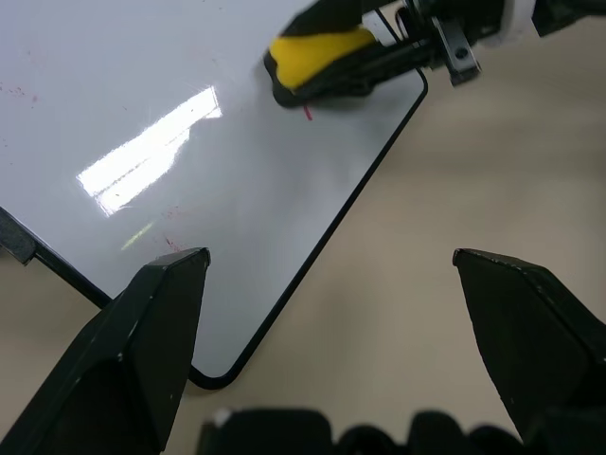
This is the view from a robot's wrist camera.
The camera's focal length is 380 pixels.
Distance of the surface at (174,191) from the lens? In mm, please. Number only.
166
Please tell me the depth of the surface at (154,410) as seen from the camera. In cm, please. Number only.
6.5
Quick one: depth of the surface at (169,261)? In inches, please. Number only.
3.3
